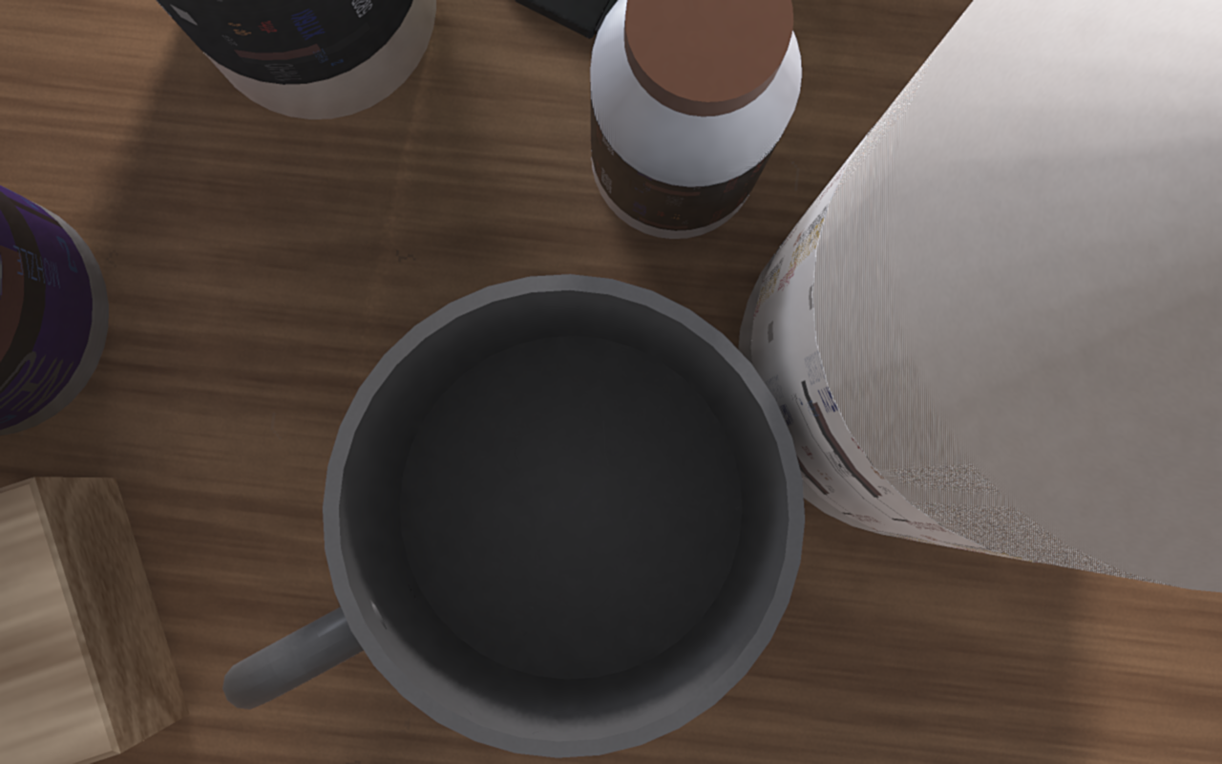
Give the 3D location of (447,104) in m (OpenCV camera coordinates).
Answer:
(-0.041, -0.070, 0.454)

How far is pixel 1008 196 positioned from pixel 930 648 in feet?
0.868

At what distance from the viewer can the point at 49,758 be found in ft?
1.239

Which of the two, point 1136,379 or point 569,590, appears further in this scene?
point 569,590

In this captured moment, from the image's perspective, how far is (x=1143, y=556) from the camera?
0.213 meters

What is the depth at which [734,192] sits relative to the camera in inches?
15.64

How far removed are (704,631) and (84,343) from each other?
0.163 m

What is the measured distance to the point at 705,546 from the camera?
0.444m

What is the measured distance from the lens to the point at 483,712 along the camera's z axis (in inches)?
13.90

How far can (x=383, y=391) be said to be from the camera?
347 millimetres

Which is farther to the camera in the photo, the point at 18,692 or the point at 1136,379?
the point at 18,692

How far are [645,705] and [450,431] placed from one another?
0.108 m

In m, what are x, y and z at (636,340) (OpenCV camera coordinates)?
(0.006, -0.010, 0.424)

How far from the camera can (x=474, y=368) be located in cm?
44.6

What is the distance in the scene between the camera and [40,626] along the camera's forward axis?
14.93 inches

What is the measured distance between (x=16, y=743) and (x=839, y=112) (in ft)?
0.803

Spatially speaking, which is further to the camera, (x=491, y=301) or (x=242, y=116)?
(x=242, y=116)
